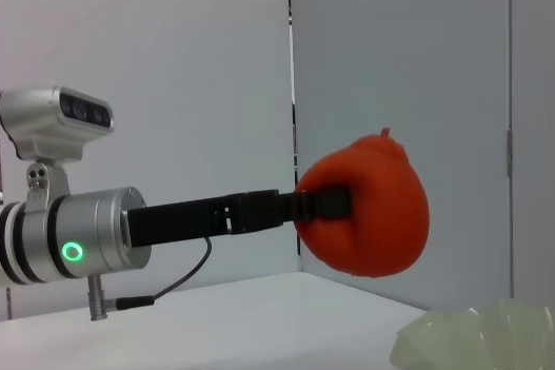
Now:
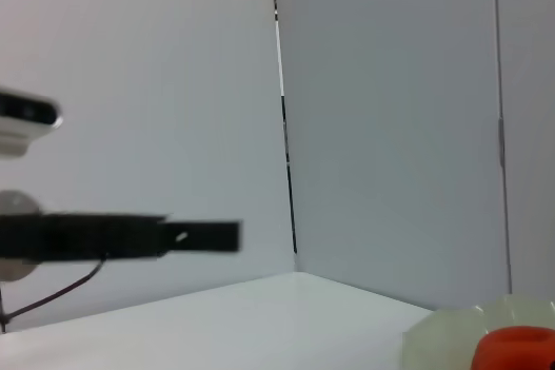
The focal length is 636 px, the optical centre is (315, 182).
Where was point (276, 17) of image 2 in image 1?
[290, 22]
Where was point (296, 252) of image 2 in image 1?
[299, 254]
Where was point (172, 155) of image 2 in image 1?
[182, 152]
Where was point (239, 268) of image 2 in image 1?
[247, 266]
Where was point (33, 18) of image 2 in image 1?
[53, 12]
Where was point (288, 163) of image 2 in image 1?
[295, 167]
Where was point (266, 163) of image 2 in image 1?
[274, 164]
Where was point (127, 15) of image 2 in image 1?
[145, 13]
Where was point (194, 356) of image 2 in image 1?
[200, 348]
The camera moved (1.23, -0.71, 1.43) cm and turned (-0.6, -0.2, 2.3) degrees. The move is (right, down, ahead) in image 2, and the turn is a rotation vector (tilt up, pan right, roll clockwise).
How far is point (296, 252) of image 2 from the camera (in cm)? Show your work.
Same point in image 1: (299, 254)
Lens distortion: small
With the camera's turn undone = (299, 254) rotated by (0.6, 0.2, -2.3) degrees = (304, 248)
Parallax in x = 304 - 296 = 8 px, too small to triangulate
Depth by eye ~ 97.8 cm
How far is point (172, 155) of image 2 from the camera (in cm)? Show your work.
Same point in image 1: (182, 152)
Lens distortion: small
With the camera's turn undone = (182, 152) rotated by (0.6, 0.2, -2.3) degrees = (183, 151)
Parallax in x = 183 - 172 = 11 px
Pixels from centre = 183 - 315 = -132 px
Depth = (focal length * move right - pixels from centre * move ahead) / parallax = (636 * 1.23 - (-132) * 1.43) / 11 = (782.28 - (-188.76)) / 11 = 971.04 / 11 = 88.3 cm
